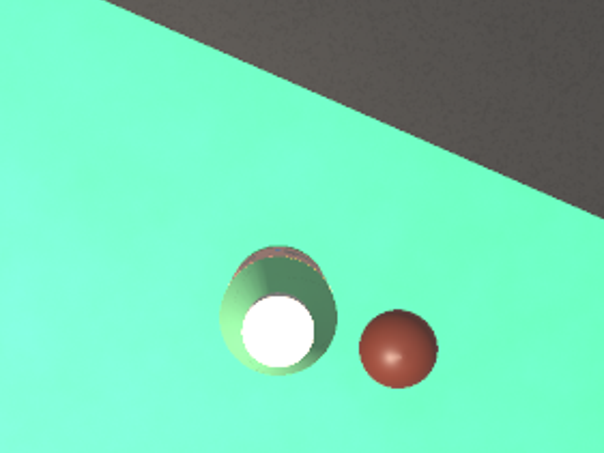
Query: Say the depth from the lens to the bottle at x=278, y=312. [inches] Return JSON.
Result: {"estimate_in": 15.2}
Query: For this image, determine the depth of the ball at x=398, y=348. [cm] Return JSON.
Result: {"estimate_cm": 48.3}
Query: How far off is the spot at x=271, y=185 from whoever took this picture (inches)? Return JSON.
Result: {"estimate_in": 20.5}
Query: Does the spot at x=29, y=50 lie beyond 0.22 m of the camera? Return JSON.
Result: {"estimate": true}
